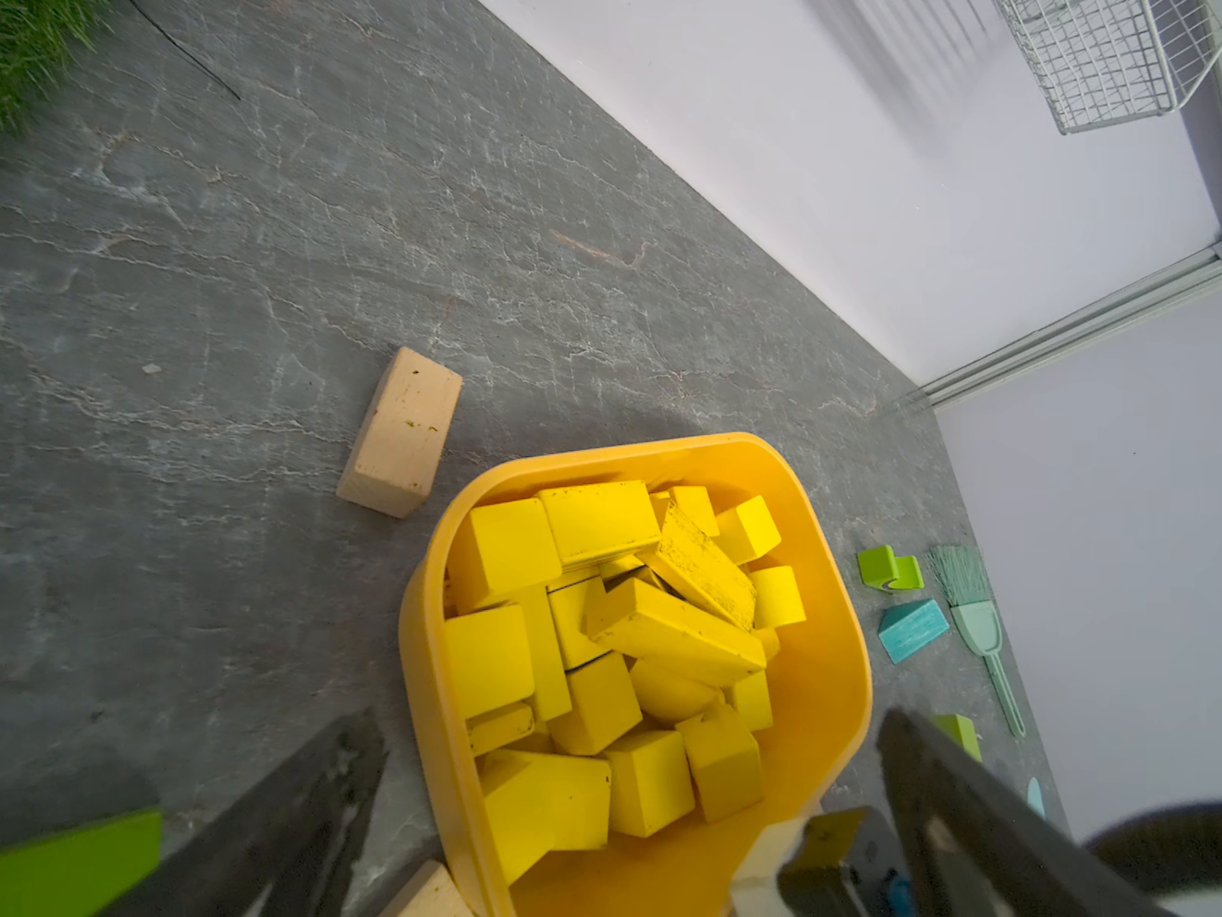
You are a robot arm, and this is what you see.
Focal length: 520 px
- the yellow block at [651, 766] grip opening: 3.6 centimetres.
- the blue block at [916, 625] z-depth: 44.3 centimetres.
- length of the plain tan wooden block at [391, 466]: 6.4 centimetres.
